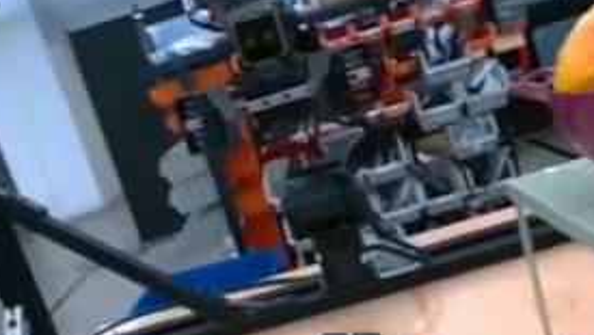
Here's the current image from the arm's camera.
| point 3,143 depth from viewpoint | 4.98 m |
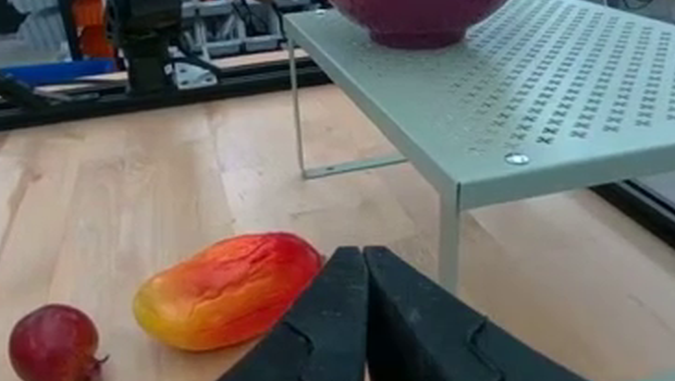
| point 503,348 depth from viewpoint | 0.07 m |
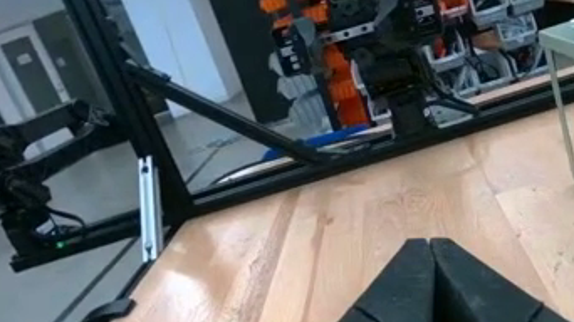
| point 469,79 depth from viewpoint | 2.31 m |
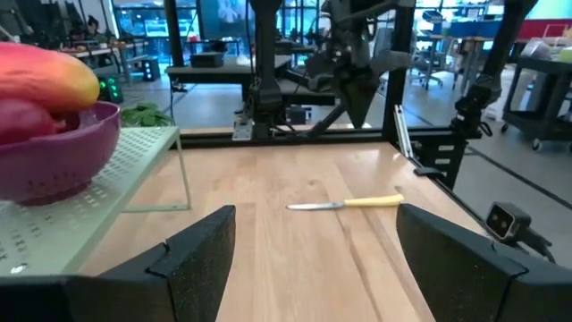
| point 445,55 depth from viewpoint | 4.84 m |
